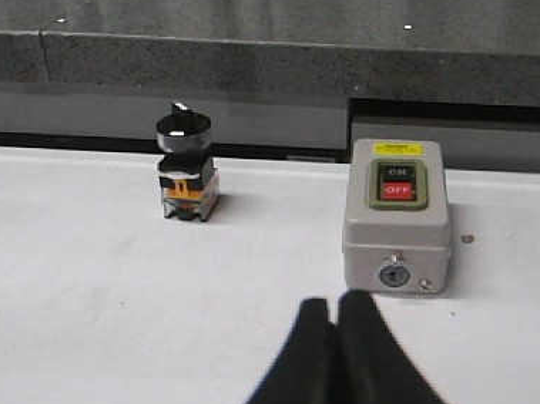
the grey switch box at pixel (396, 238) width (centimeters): 6
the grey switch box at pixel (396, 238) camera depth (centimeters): 38
